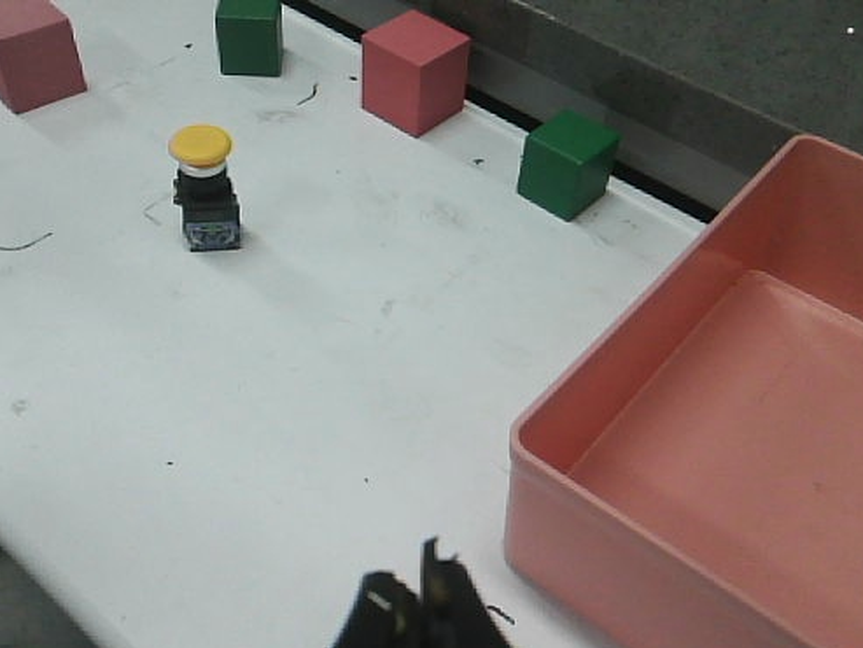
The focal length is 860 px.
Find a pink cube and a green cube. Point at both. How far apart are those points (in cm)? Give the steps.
Pink cube: at (415, 56), depth ≈ 63.2 cm
Green cube: at (571, 149), depth ≈ 58.8 cm
Offset in the image plane ≈ 13.2 cm
Depth offset = 63.2 − 58.8 = 4.4 cm
Total distance = √(offset in the image plane² + depth offset²) = √(13.2² + 4.4²) = 13.9 cm
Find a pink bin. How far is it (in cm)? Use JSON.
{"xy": [739, 480], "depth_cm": 47.7}
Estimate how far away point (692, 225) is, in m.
0.62
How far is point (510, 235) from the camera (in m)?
0.61
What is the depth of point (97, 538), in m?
0.44
